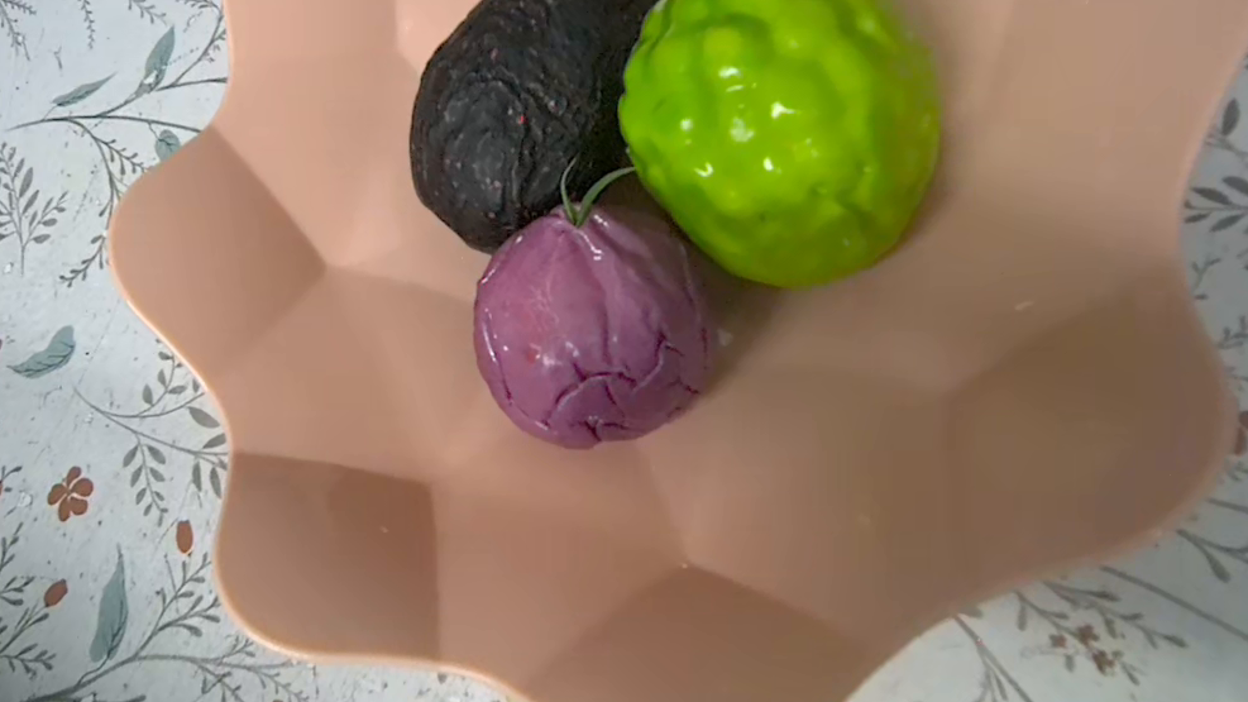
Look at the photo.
Is the statement that the salmon-pink fruit bowl seen at column 961, row 421 outsizes the black avocado in real life untrue?
Answer: no
Sliding a ruler held flat across the picture from its top edge downward, which of the purple round fruit seen at column 589, row 295 or the black avocado does the ruler reach first?
Answer: the black avocado
When a scanner sweeps this picture from top to bottom, does it reach the purple round fruit seen at column 589, row 295 later than the black avocado?
Answer: yes
Suppose the robot's fingers can barely span the salmon-pink fruit bowl seen at column 961, row 421. Would they span the black avocado?
Answer: yes
